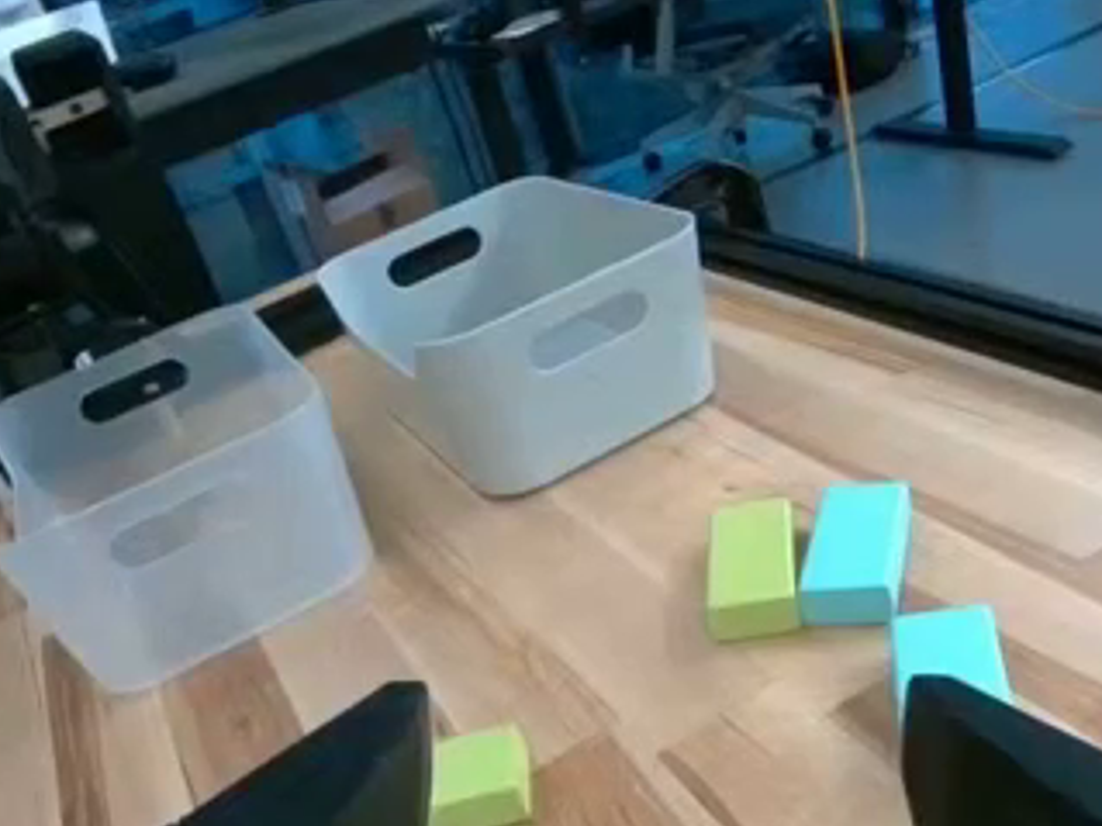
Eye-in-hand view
The long green block at (754, 533) measures 3 centimeters across.
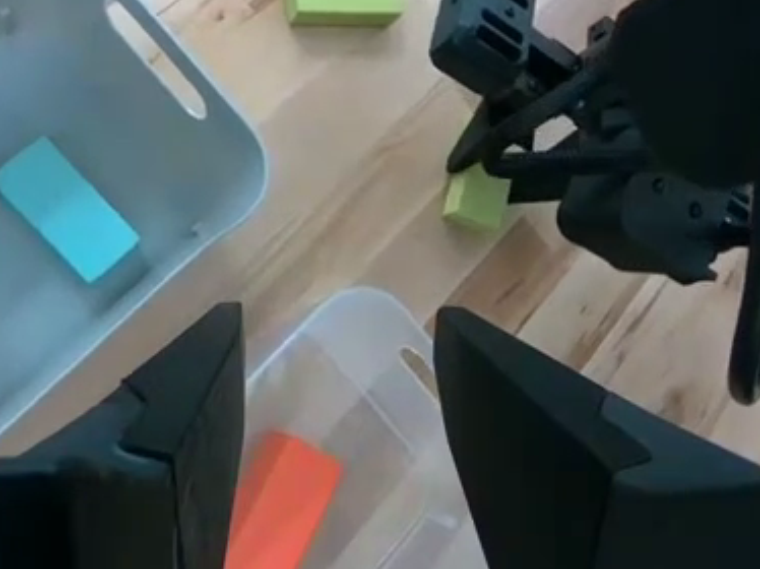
The block at (39, 181) measures 3 centimeters across.
